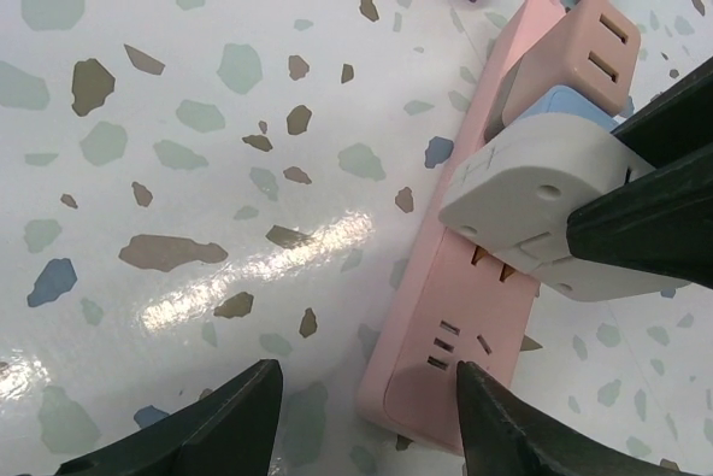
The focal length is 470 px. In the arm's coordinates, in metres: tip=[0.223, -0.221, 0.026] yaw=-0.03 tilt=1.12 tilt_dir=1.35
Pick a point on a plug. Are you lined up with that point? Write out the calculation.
Plug: at (524, 199)
Spot straight below the gripper: (352, 374)
Gap right in the picture: about 0.022 m
Gap up in the picture: about 0.040 m
Picture right, in the arm's axes = (cos(yaw), sin(yaw)) = (cos(-0.03), sin(-0.03)) = (1.000, -0.030)
Picture up, in the arm's axes = (-sin(yaw), cos(yaw)) = (0.030, 1.000)
Move = gap right * picture right + gap up * picture up = 0.022 * (1.000, -0.030) + 0.040 * (0.030, 1.000) = (0.023, 0.039) m
New position = tip + move = (0.223, -0.221) + (0.023, 0.039) = (0.246, -0.182) m
Length of the move = sqrt(0.023^2 + 0.039^2) = 0.045 m
Lined up (within 0.02 m)? 0.045 >= 0.02, so no
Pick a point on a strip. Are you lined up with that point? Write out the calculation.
Strip: at (434, 363)
Spot straight below the gripper: (352, 374)
Gap right in the picture: about 0.020 m
Gap up in the picture: about 0.003 m
Picture right, in the arm's axes = (cos(yaw), sin(yaw)) = (cos(-0.03), sin(-0.03)) = (1.000, -0.030)
Picture up, in the arm's axes = (-sin(yaw), cos(yaw)) = (0.030, 1.000)
Move = gap right * picture right + gap up * picture up = 0.020 * (1.000, -0.030) + 0.003 * (0.030, 1.000) = (0.020, 0.002) m
New position = tip + move = (0.223, -0.221) + (0.020, 0.002) = (0.243, -0.219) m
Length of the move = sqrt(0.020^2 + 0.002^2) = 0.02010 m
Lined up (within 0.02 m)? 0.02010 >= 0.02, so no
